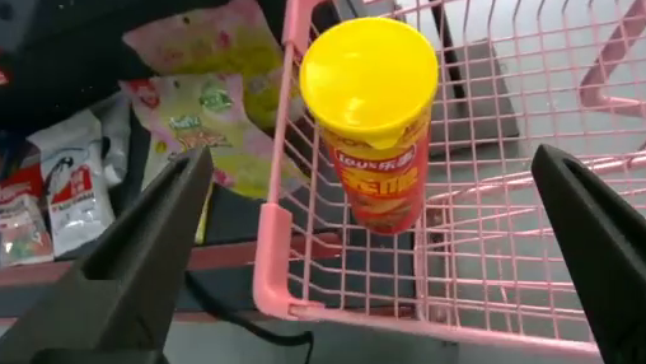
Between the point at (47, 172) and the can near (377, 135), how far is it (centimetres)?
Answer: 71.9 cm
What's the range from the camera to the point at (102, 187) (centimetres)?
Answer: 68.3 cm
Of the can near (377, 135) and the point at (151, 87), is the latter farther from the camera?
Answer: yes
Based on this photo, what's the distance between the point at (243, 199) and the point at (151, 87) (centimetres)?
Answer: 19.9 cm
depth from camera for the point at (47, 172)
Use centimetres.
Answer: 72.3 cm
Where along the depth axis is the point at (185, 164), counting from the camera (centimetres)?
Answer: 11.0 cm
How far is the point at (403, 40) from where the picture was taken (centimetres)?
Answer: 21.0 cm
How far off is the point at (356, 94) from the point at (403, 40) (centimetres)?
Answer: 4.0 cm
